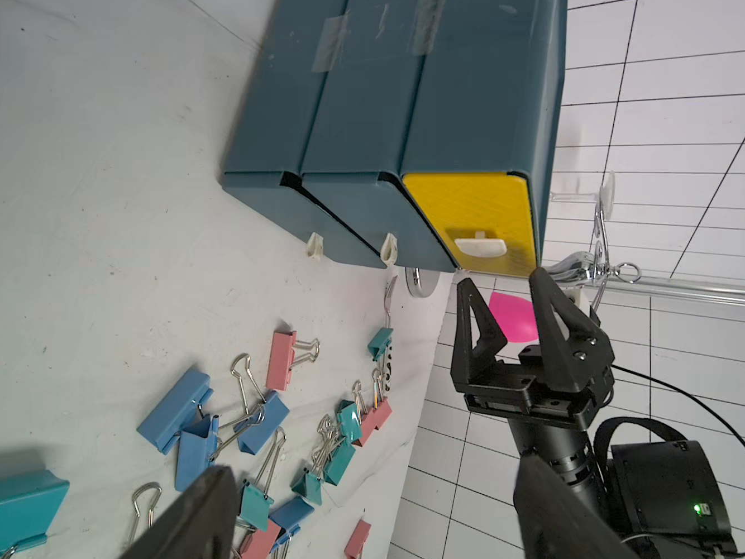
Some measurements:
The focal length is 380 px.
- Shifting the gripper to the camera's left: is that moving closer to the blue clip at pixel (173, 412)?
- yes
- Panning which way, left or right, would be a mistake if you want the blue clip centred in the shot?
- right
